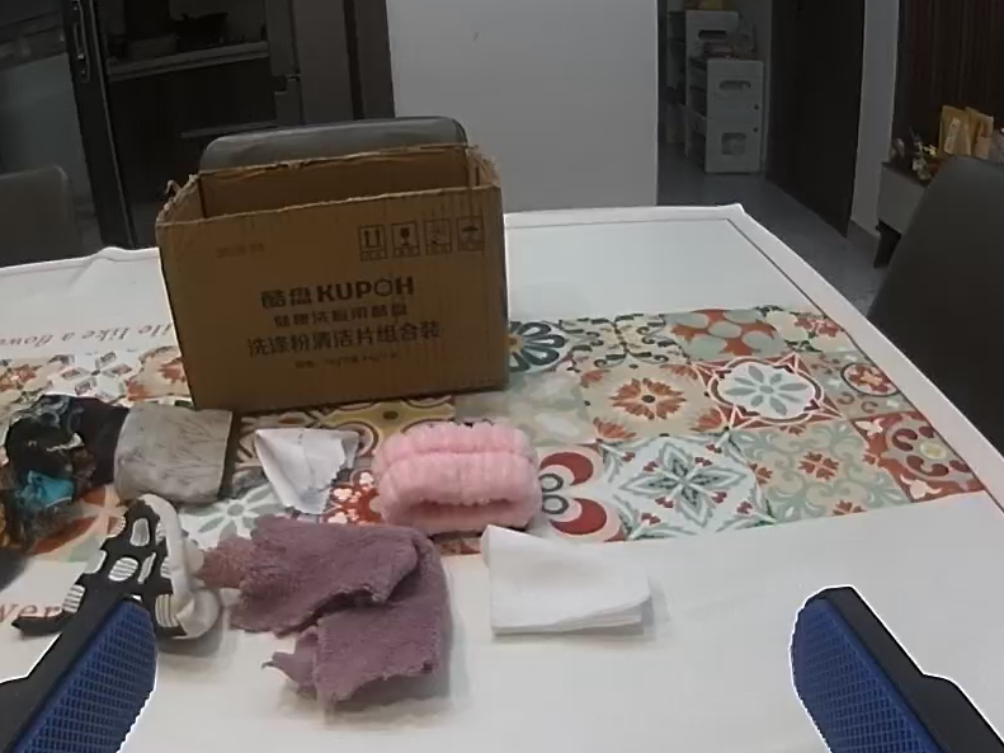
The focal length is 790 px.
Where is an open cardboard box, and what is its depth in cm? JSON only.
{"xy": [333, 291], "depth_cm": 51.4}
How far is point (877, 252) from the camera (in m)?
2.621
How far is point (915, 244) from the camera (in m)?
0.732
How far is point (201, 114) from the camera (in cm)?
348.4
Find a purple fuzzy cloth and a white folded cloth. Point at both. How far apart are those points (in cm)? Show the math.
Purple fuzzy cloth: at (347, 597), depth ≈ 36.4 cm
White folded cloth: at (564, 583), depth ≈ 37.5 cm
Offset across the image ≈ 10.6 cm
Depth offset = 37.5 - 36.4 = 1.1 cm
Straight-line distance = sqrt(offset across the image^2 + depth offset^2) = sqrt(10.6^2 + 1.1^2) = 10.7 cm
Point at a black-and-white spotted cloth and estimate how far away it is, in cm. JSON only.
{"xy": [144, 573], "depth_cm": 36.1}
